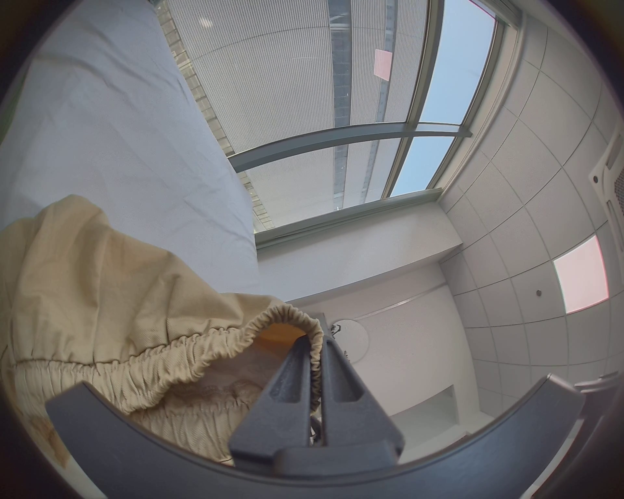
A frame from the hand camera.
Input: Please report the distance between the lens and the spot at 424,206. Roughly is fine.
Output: 2.2 m
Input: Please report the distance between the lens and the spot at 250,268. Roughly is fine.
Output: 1.0 m
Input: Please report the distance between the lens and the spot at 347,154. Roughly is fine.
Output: 1.4 m
